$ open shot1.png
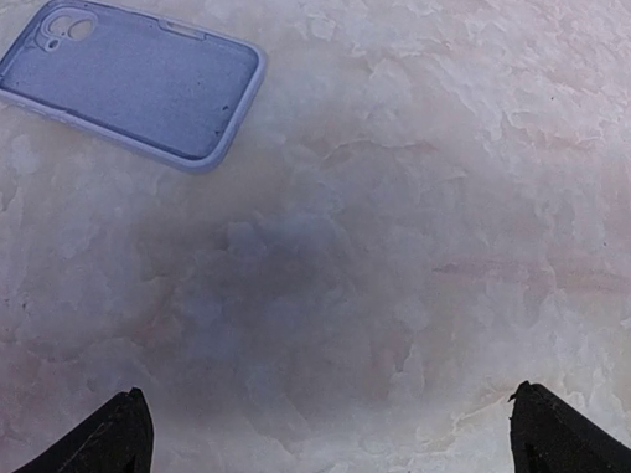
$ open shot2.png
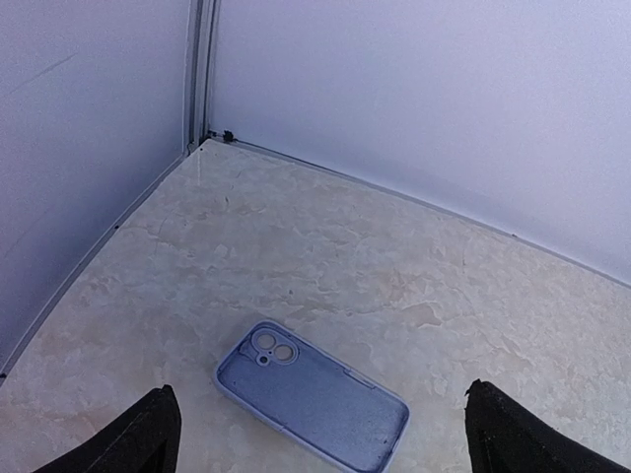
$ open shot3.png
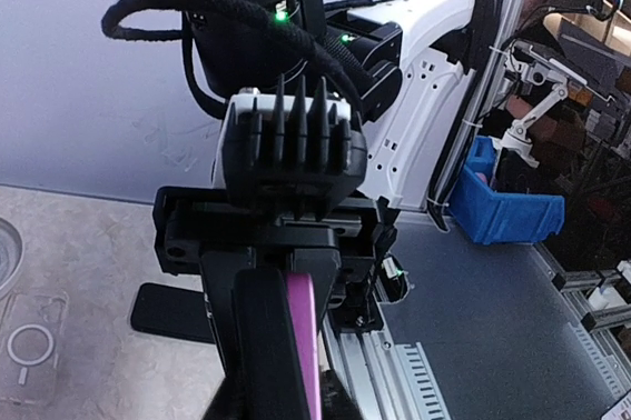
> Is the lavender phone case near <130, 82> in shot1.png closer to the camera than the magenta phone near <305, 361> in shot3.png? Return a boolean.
False
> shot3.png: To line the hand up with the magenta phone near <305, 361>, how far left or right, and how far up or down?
0.2 inches right / 0.6 inches up.
